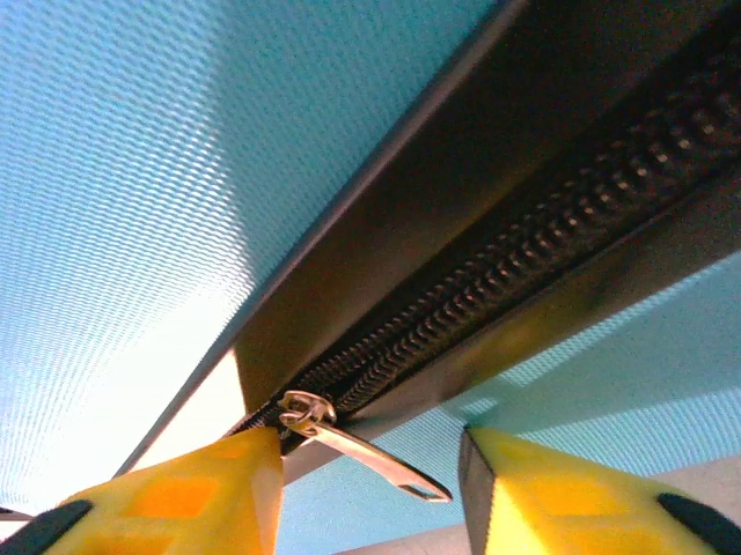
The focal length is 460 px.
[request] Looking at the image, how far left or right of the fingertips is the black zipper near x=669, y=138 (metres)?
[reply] Right by 0.028 m.
